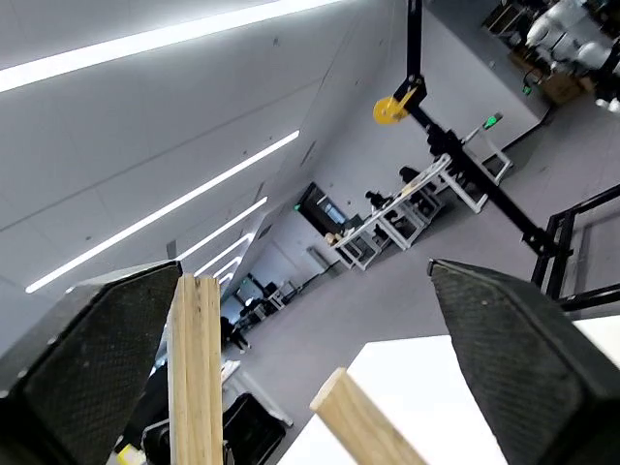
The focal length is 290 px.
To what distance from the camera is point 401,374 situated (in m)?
0.604

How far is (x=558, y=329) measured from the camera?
0.174ft

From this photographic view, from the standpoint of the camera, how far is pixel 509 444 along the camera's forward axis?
0.061 metres

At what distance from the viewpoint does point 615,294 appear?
1.114 m

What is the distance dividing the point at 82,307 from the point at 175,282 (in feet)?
0.120

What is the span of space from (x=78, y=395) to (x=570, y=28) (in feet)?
5.280

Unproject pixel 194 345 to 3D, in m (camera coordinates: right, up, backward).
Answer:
(-0.058, -0.048, -0.153)

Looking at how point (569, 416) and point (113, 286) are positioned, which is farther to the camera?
point (113, 286)

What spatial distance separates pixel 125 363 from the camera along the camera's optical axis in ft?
0.228

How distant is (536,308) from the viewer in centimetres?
5.8

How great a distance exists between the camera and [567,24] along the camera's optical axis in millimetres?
1026

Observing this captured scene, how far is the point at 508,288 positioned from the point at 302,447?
742 millimetres

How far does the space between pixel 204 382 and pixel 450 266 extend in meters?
0.130

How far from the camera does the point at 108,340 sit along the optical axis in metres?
0.064

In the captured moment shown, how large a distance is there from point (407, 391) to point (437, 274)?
0.541 meters

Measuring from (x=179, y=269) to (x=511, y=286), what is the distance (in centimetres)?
9.5

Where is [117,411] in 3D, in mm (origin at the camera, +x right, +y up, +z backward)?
(-43, -36, -66)

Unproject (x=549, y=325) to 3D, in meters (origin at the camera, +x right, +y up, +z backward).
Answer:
(0.045, -0.013, -0.054)

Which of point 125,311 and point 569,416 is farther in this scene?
point 125,311

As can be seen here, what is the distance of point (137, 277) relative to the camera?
0.249 ft
